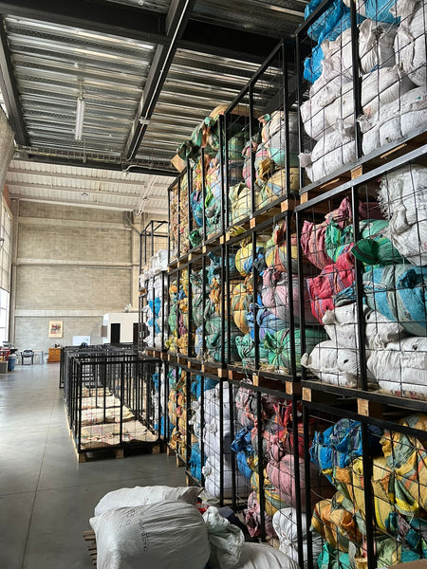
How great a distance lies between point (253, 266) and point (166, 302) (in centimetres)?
362

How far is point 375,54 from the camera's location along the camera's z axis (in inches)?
96.7

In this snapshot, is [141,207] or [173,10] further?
[141,207]

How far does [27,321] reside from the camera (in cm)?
2400

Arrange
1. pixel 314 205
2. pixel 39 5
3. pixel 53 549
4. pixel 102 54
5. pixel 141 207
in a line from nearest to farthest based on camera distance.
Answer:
pixel 314 205, pixel 53 549, pixel 39 5, pixel 102 54, pixel 141 207

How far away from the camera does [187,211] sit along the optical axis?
5781 millimetres

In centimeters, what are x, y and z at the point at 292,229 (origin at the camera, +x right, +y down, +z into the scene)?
(63, -44, 340)

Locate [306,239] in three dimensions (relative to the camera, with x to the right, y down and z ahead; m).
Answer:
(0.66, -0.32, 3.02)

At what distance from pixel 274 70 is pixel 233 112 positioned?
2.73 feet

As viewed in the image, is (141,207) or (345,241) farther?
(141,207)

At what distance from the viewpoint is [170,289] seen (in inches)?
264

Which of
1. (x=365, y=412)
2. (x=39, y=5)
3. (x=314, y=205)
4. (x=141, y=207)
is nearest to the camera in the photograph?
(x=365, y=412)

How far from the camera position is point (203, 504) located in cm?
392

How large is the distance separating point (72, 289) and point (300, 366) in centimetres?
2352

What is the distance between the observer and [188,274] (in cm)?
556

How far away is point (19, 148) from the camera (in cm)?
783

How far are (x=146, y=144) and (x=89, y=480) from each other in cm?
553

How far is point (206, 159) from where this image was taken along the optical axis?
505cm

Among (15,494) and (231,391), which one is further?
(15,494)

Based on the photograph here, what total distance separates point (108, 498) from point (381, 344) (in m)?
2.96

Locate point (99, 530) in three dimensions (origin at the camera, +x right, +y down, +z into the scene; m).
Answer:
(-0.77, 1.65, 2.86)

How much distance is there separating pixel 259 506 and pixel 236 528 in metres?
0.60

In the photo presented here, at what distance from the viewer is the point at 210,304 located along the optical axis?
472 cm
